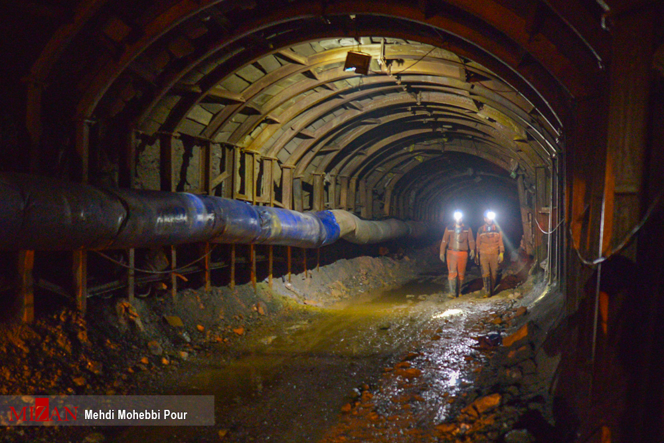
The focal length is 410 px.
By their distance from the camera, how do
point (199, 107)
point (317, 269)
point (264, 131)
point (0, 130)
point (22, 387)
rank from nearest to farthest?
1. point (22, 387)
2. point (0, 130)
3. point (199, 107)
4. point (264, 131)
5. point (317, 269)

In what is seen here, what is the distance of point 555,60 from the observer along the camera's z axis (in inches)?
145

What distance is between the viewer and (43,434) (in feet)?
11.2

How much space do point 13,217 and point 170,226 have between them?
187cm

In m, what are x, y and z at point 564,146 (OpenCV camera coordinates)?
(2.73, -0.88, 4.80)

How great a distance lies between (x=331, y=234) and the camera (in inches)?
374

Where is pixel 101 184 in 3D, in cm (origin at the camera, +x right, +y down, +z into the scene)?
(-319, -51, 567)

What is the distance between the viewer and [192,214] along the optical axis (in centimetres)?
557

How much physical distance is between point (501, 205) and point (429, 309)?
76.9 ft

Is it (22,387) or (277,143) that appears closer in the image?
(22,387)

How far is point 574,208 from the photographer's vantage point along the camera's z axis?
153 inches

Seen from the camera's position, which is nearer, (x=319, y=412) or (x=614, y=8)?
(x=614, y=8)

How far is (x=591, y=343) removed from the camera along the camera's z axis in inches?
111

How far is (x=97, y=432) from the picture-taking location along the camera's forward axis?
359 cm

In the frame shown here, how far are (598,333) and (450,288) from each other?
7846 millimetres

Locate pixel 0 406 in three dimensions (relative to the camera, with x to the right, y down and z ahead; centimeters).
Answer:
(-287, 160, 354)

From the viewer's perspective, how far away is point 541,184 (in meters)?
9.48

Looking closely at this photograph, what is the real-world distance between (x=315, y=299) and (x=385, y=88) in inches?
197

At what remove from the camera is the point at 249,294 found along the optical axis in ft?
26.7

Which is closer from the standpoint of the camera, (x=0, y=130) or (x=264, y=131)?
(x=0, y=130)

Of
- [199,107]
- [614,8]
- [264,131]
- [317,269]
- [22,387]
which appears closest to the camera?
[614,8]

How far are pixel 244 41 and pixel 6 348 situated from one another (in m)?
4.62

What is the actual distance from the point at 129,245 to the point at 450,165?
15.4m
